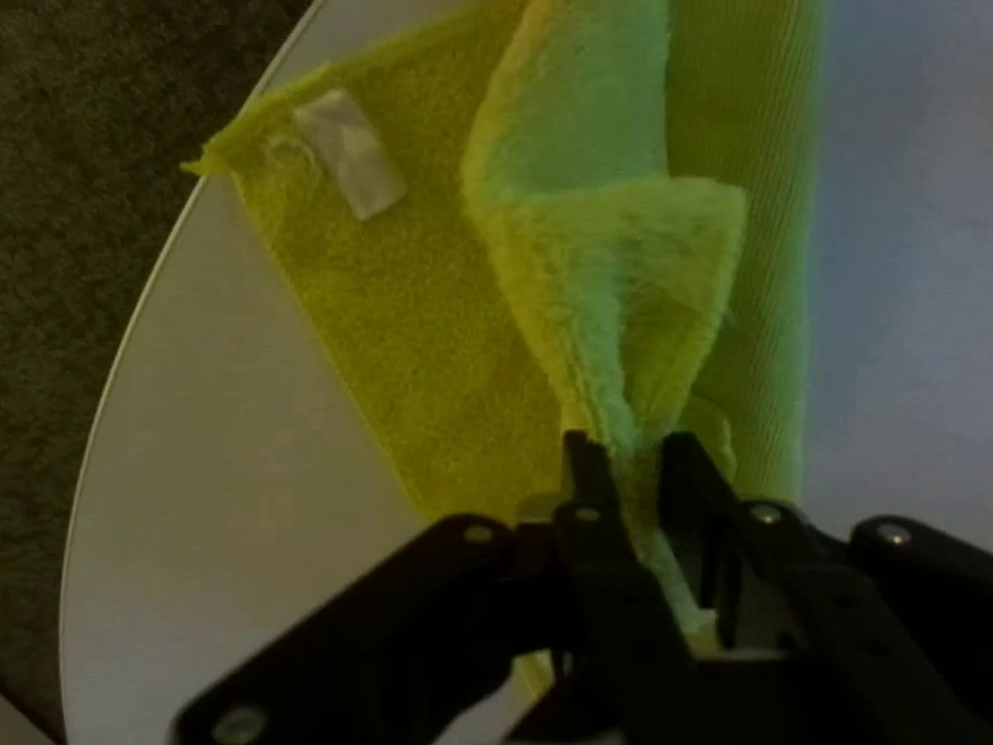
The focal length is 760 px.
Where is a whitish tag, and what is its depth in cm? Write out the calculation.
Pixel: (337, 130)
Edge pixels: (316, 99), (387, 207)
Apparent span = √((387 − 316)² + (207 − 99)²) = 129 px
Real span ≈ 3.8 cm
Depth = focal length × real span ÷ apparent span = 760 × 3.8 ÷ 129 = 22.4 cm
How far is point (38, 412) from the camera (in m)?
1.147
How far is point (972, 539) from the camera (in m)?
0.294
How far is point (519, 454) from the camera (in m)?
0.288
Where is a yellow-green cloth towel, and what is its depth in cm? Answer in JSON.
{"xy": [392, 277], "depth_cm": 25.5}
